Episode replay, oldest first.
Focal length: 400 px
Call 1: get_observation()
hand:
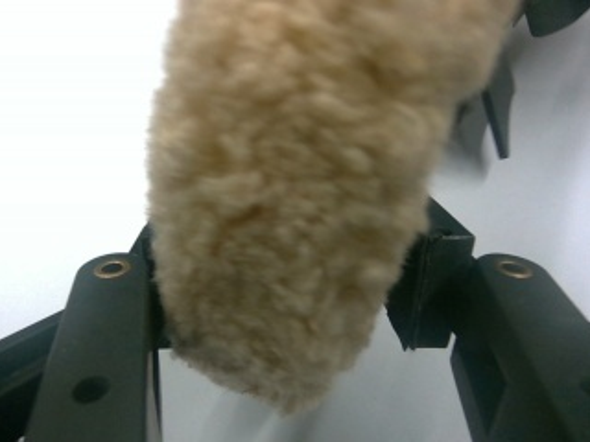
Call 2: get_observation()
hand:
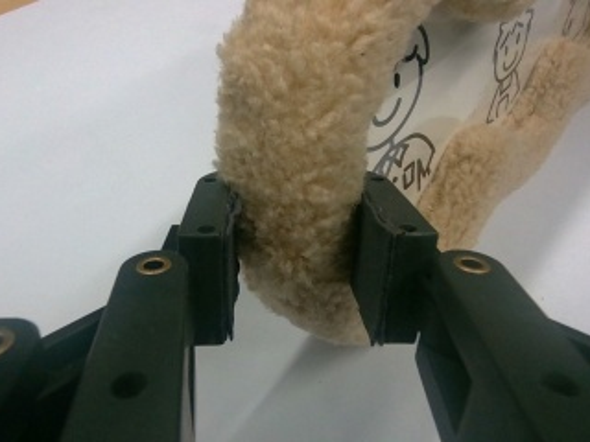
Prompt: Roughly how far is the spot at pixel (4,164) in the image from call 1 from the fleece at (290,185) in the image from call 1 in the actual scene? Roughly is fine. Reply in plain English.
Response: About 18 cm.

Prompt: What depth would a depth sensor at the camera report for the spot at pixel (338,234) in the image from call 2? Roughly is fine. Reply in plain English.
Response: I'd say 10 cm.

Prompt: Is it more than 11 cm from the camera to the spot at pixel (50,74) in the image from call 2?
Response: Yes.

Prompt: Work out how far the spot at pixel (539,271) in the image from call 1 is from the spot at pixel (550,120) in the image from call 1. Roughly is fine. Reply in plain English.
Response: My estimate is 15 cm.

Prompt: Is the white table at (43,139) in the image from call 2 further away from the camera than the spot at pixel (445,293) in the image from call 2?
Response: Yes.

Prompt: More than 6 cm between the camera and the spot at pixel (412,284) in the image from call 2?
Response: Yes.

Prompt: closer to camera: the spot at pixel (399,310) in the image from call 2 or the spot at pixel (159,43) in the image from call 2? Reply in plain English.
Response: Looks like the spot at pixel (399,310) in the image from call 2.

